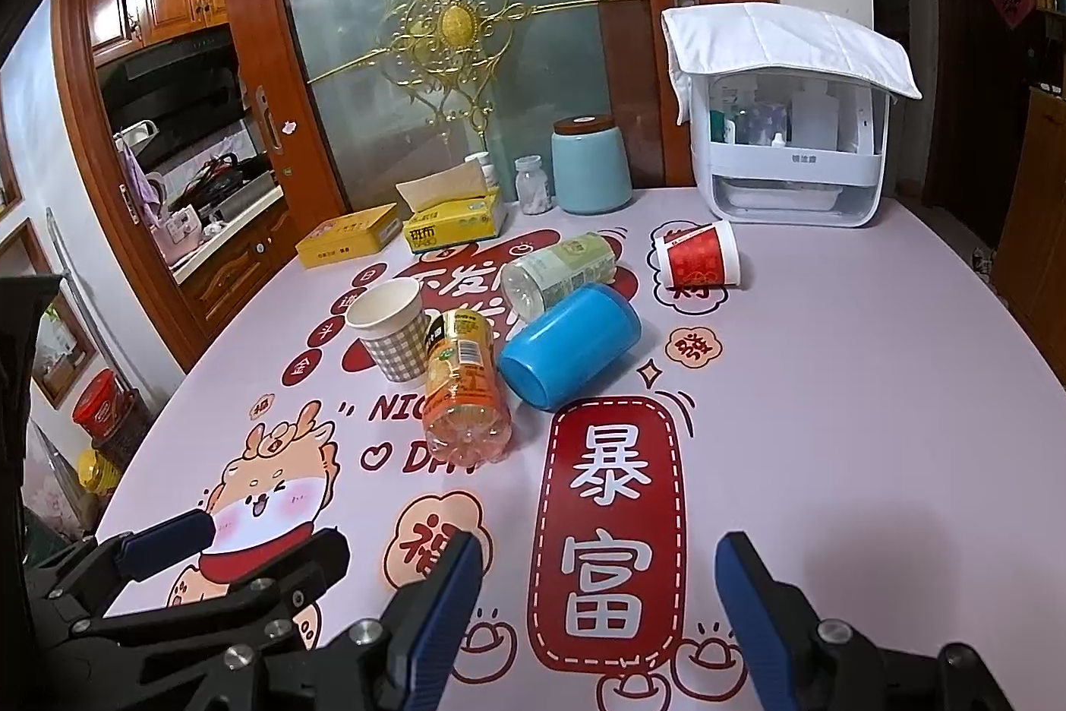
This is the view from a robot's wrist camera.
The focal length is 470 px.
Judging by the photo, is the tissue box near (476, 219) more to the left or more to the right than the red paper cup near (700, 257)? Left
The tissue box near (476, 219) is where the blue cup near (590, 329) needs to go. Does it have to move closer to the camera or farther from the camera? Farther
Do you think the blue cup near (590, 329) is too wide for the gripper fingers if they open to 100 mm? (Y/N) N
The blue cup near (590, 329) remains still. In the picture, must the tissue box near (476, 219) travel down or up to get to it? Down
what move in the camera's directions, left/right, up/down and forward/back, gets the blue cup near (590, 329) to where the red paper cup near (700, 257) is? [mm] Right by 104 mm, up by 88 mm and forward by 72 mm
